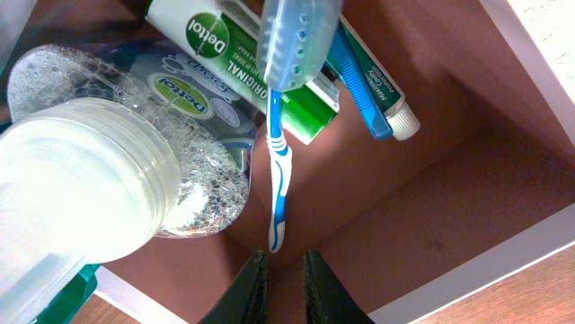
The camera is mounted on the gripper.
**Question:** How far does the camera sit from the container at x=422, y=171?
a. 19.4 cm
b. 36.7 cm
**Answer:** a. 19.4 cm

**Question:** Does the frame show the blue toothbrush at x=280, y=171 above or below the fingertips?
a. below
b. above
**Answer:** b. above

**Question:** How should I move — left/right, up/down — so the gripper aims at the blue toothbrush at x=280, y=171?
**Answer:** Left: 0.3 cm, up: 0.2 cm.

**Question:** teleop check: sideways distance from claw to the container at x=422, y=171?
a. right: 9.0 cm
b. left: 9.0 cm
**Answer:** a. right: 9.0 cm

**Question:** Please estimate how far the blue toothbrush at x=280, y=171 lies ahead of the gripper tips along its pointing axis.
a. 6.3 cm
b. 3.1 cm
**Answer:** a. 6.3 cm

